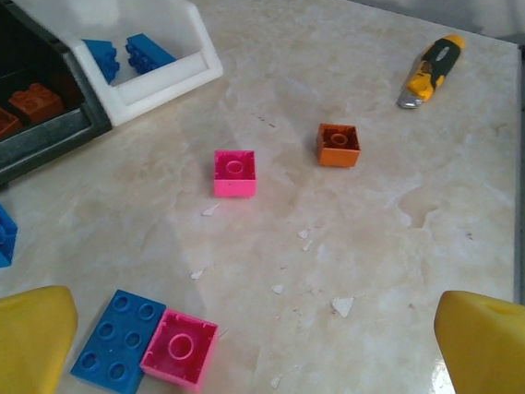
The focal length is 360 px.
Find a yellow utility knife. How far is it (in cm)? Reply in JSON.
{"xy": [437, 61], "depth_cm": 40.1}
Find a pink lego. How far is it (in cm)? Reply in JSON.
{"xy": [179, 352], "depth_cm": 19.1}
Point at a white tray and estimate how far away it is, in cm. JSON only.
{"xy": [103, 2], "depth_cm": 40.2}
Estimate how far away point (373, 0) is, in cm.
59.6
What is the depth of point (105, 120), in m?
0.290
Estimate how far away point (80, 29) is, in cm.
39.9
